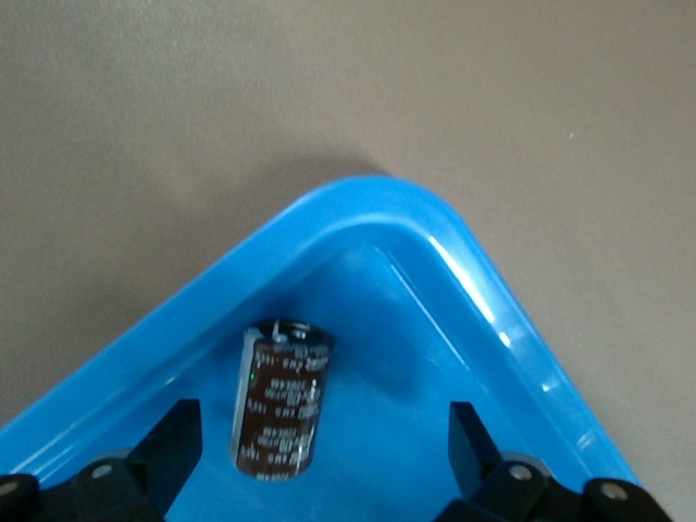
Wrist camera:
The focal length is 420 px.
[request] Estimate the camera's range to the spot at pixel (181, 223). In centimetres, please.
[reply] 14.5 cm, roughly.
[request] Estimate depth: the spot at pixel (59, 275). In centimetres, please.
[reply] That's 14.3 cm.
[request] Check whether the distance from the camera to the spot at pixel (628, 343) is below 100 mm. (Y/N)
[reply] N
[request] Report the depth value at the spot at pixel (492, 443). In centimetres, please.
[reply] Roughly 12.1 cm.
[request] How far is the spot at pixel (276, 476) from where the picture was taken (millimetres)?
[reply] Close to 134 mm.
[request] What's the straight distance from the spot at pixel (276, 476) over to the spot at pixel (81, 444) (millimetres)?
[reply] They're about 75 mm apart.
